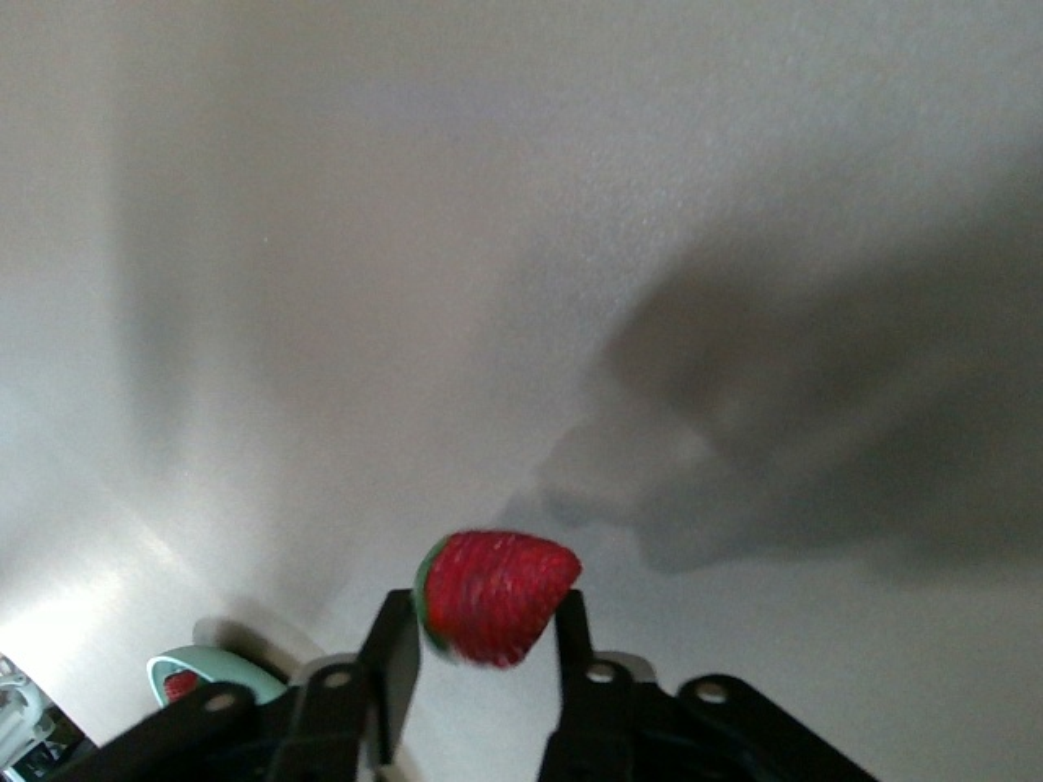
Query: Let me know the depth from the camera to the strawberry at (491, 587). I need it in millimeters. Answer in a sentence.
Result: Measured from the camera, the strawberry at (491, 587) is 139 millimeters away.
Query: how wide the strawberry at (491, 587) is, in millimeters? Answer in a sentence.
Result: The breadth of the strawberry at (491, 587) is about 31 millimeters.
